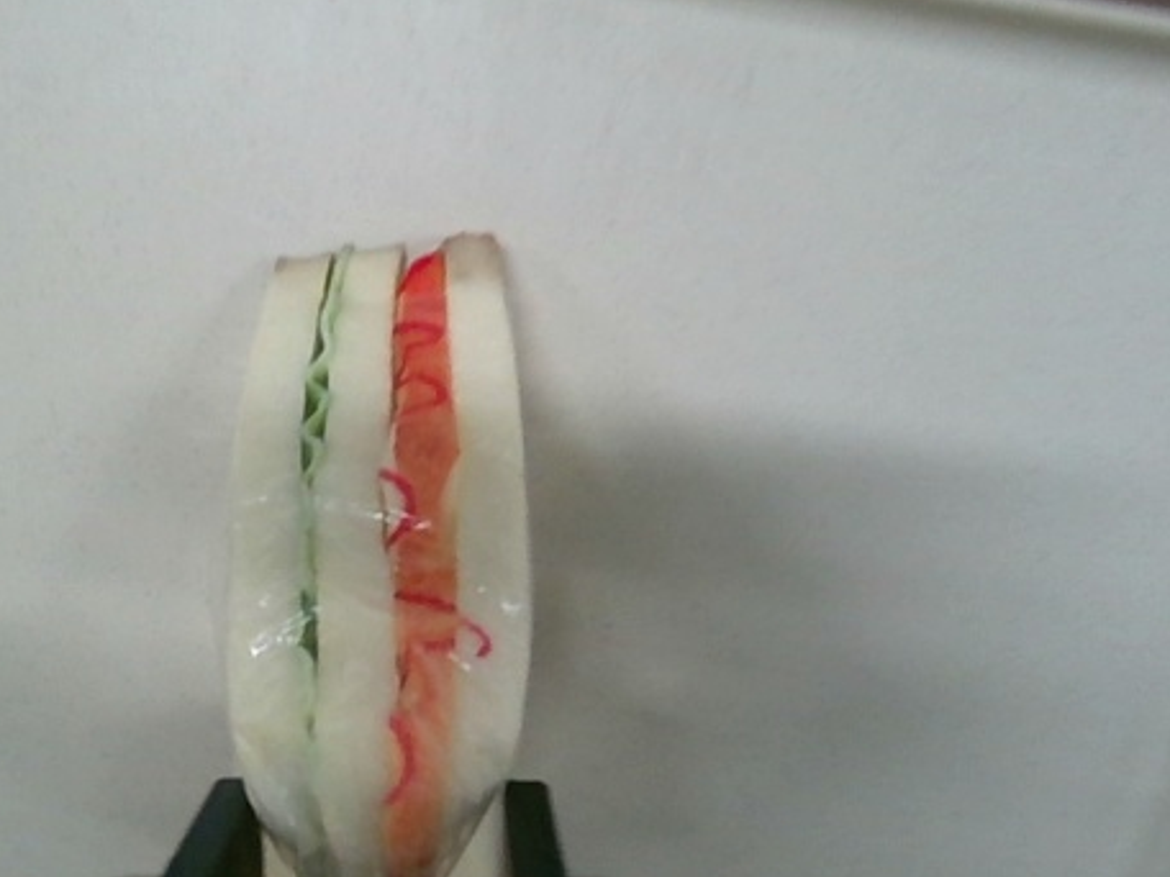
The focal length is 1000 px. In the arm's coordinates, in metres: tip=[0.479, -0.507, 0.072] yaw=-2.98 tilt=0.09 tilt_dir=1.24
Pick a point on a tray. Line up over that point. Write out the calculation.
Tray: pixel (863, 396)
Going straight down, the gripper lands at: (384, 829)
Offset right in the image: about 0.095 m
Offset up in the image: about 0.062 m
Image right, in the arm's axes = (cos(yaw), sin(yaw)) = (cos(-2.98), sin(-2.98)) = (-0.987, -0.161)
Image up, in the arm's axes = (-sin(yaw), cos(yaw)) = (0.161, -0.987)
Move = offset right * image right + offset up * image up = 0.095 * (-0.987, -0.161) + 0.062 * (0.161, -0.987) = (-0.084, -0.076) m
Goal = tip + move = (0.479, -0.507) + (-0.084, -0.076) = (0.395, -0.583) m
Distance to move = sqrt((-0.084)^2 + (-0.076)^2) = 0.113 m
Lined up before the move (within 0.02 m)? 0.113 >= 0.02, so no
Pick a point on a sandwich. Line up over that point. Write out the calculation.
Sandwich: pixel (386, 575)
Going straight down, the gripper lands at: (384, 829)
Offset right in the image: about 0.002 m
Offset up in the image: about 0.044 m
Image right, in the arm's axes = (cos(yaw), sin(yaw)) = (cos(-2.98), sin(-2.98)) = (-0.987, -0.161)
Image up, in the arm's axes = (-sin(yaw), cos(yaw)) = (0.161, -0.987)
Move = offset right * image right + offset up * image up = 0.002 * (-0.987, -0.161) + 0.044 * (0.161, -0.987) = (0.005, -0.044) m
Goal = tip + move = (0.479, -0.507) + (0.005, -0.044) = (0.484, -0.551) m
Distance to move = sqrt(0.005^2 + (-0.044)^2) = 0.044 m
Lined up before the move (within 0.02 m)? 0.044 >= 0.02, so no
